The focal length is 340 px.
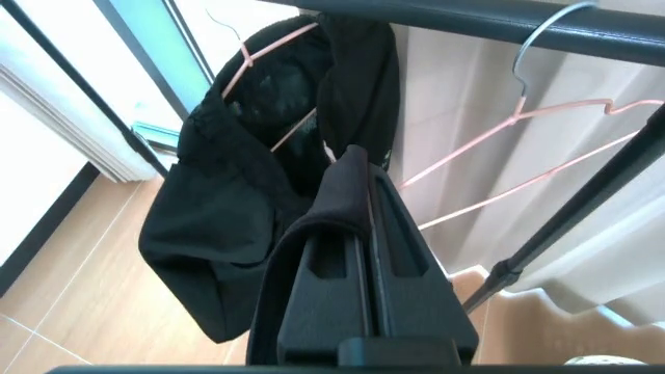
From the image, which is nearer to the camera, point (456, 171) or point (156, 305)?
point (456, 171)

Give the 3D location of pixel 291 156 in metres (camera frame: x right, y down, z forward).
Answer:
(-0.058, -0.043, 0.492)

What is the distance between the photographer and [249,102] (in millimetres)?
406

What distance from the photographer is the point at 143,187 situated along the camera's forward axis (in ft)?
5.18

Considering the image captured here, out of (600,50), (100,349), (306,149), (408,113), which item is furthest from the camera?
(100,349)

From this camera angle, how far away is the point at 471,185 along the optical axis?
0.78 metres

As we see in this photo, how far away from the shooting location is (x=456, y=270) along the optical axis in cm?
122.7

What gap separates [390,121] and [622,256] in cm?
66.7

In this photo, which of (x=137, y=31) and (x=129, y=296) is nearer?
(x=137, y=31)

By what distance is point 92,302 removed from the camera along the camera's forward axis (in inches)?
52.51

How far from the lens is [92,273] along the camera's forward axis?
1395mm

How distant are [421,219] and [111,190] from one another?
1433 millimetres

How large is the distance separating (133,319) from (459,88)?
1382mm

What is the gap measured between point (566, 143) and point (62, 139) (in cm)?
169.1

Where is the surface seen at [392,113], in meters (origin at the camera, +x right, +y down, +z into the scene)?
(0.103, -0.122, 0.573)

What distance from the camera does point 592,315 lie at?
1093mm

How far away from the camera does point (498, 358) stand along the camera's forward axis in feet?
3.52

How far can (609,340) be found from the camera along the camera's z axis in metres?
1.05

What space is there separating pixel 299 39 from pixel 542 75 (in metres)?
0.34

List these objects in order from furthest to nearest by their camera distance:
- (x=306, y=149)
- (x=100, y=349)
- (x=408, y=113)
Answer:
(x=100, y=349), (x=408, y=113), (x=306, y=149)

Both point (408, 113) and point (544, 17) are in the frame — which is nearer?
point (544, 17)

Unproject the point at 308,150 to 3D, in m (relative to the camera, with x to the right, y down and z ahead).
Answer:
(-0.033, -0.052, 0.492)

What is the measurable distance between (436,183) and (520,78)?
421 millimetres
